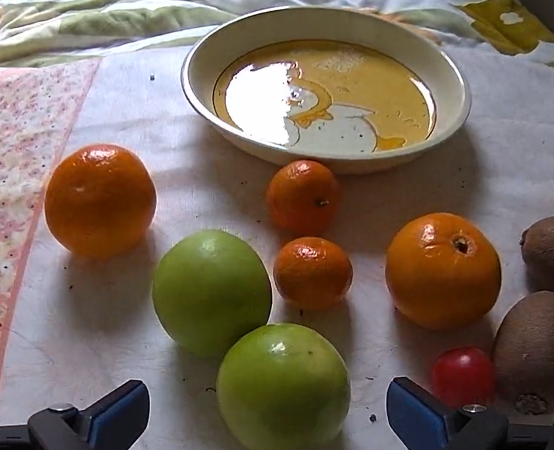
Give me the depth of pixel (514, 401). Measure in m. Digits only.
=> 0.173
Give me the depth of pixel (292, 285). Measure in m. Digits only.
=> 0.206
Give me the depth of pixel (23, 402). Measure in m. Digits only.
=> 0.188
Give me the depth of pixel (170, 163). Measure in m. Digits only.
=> 0.288
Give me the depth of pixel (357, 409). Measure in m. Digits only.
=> 0.191
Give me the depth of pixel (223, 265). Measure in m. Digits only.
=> 0.186
